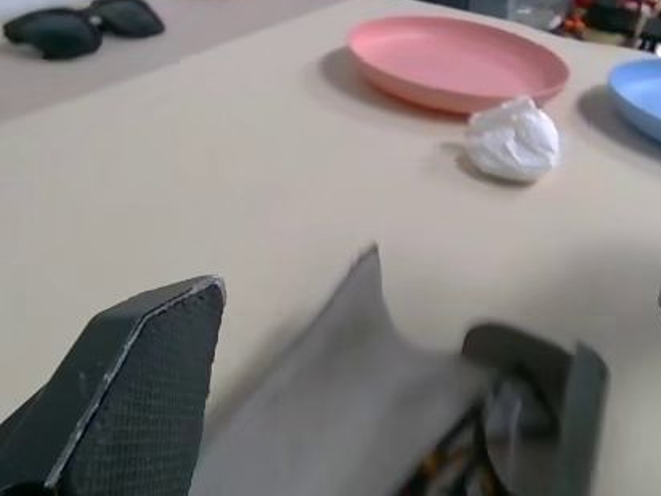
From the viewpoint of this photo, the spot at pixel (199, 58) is 54.6 cm away.
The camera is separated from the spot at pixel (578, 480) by 20.0 cm.
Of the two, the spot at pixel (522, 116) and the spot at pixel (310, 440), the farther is the spot at pixel (522, 116).
